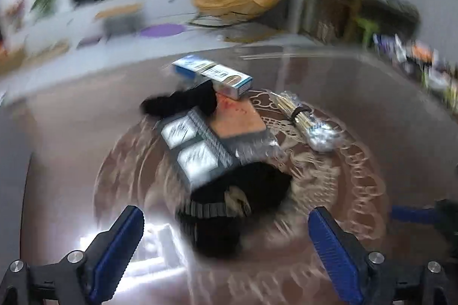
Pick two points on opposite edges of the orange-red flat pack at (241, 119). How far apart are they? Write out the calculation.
True size ~ 7.0 cm
Edge pixels: (214, 113), (264, 125)
Size in pixels = sqrt((264 - 214)**2 + (125 - 113)**2) = 51 px
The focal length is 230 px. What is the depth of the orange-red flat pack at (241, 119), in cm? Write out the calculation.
Depth = focal length * true size / size in pixels = 230 * 7.0 / 51 = 31.6 cm
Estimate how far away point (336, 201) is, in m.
0.233
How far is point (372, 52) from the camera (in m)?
0.643
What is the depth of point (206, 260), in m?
0.186
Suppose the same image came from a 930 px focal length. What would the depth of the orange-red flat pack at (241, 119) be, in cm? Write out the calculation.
Depth = focal length * true size / size in pixels = 930 * 7.0 / 51 = 127.6 cm
